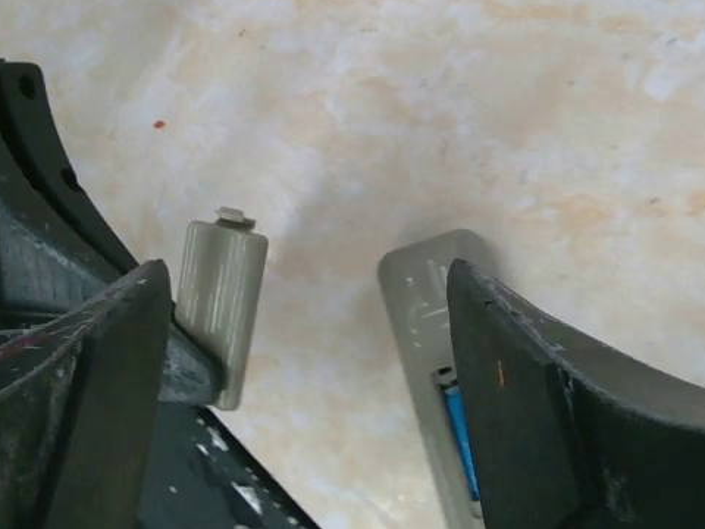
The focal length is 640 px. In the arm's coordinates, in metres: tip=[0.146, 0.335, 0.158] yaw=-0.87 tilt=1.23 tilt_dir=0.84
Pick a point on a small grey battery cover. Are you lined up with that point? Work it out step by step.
Small grey battery cover: pixel (225, 249)
Where the gripper would land if lowered vertically: (432, 332)
Offset right in the picture ≈ -0.032 m
Offset up in the picture ≈ 0.013 m
Picture right, in the arm's axes = (cos(yaw), sin(yaw)) = (cos(-0.87), sin(-0.87)) = (0.645, -0.764)
Picture up, in the arm's axes = (-sin(yaw), cos(yaw)) = (0.764, 0.645)
Move = offset right × picture right + offset up × picture up = -0.032 × (0.645, -0.764) + 0.013 × (0.764, 0.645) = (-0.011, 0.033) m
New position = tip + move = (0.146, 0.335) + (-0.011, 0.033) = (0.135, 0.368) m
Distance to move = √((-0.011)² + 0.033²) = 0.035 m
Lined up (within 0.02 m)? 0.035 ≥ 0.02, so no
